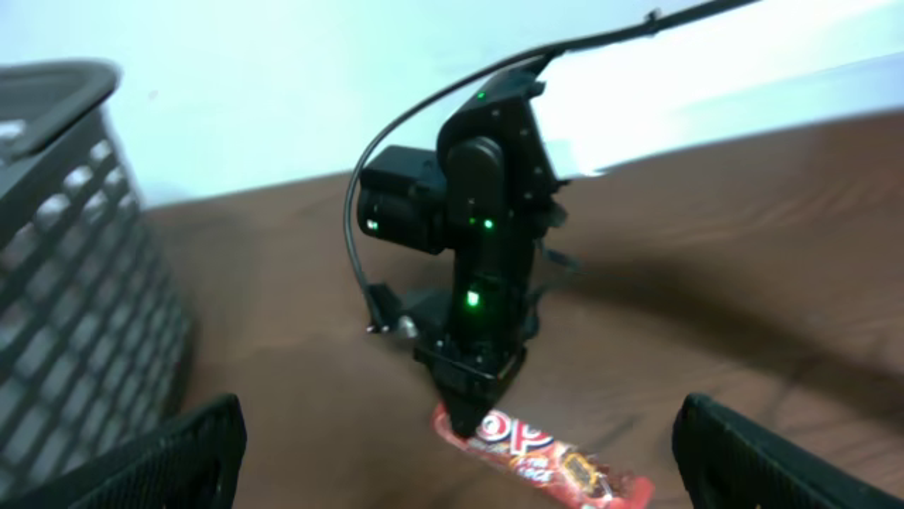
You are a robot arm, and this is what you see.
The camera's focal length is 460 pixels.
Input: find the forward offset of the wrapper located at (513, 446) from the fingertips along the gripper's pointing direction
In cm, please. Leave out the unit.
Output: 19.2
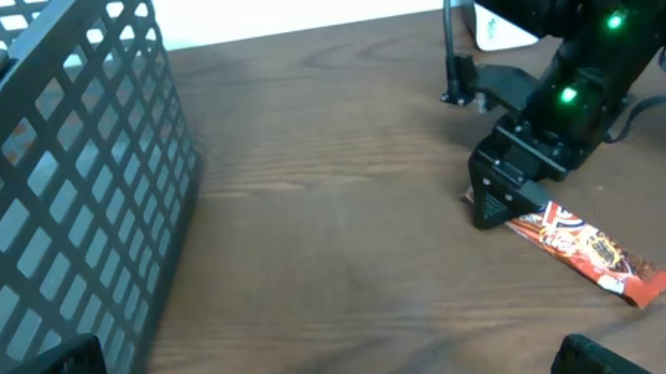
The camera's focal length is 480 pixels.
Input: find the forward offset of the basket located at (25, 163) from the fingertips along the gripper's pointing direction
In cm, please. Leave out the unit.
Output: 14.9
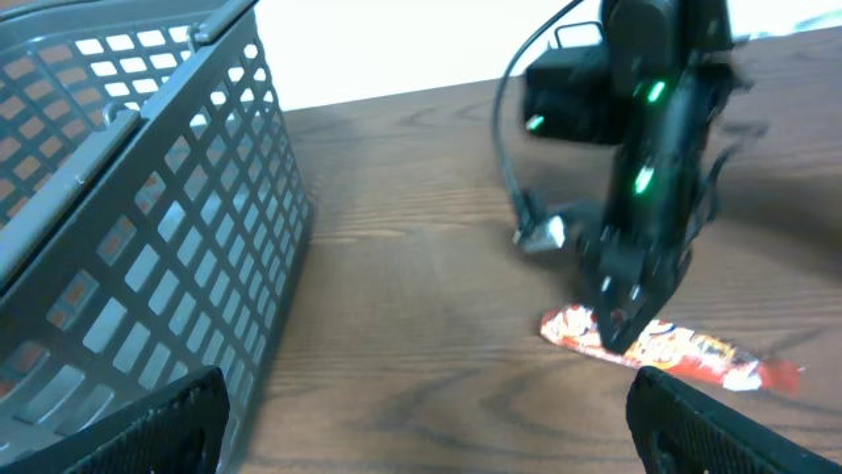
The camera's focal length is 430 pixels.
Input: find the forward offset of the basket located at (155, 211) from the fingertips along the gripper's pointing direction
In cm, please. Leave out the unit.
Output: 15.0
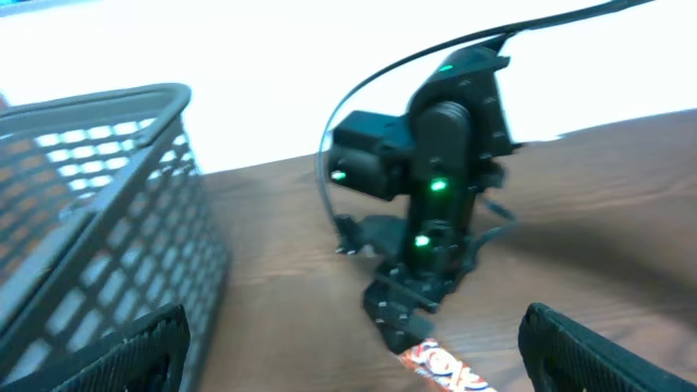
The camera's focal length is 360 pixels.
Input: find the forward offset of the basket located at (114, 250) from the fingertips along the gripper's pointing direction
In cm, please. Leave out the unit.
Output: 15.0
